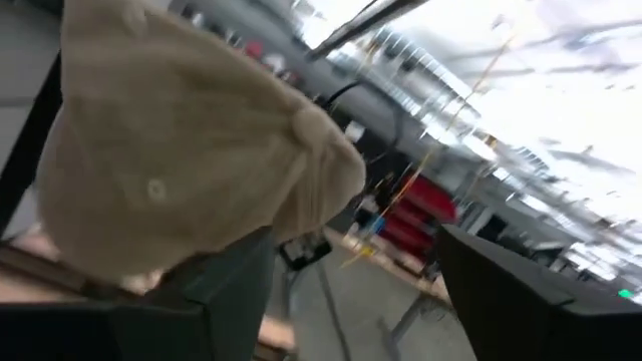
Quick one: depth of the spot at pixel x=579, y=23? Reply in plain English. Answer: 9.1 ft.
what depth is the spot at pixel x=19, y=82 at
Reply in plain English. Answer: 11.0 ft.
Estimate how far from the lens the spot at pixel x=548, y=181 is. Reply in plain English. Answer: About 15.2 ft from the camera.
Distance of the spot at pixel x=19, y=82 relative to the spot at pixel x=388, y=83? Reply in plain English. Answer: Approximately 14.5 ft.
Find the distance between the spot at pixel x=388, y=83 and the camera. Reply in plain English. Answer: Approximately 15.7 ft.
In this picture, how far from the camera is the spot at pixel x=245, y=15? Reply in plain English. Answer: It's about 15.8 ft away.
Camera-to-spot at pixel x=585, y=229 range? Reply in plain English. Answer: It's 15.0 ft away.
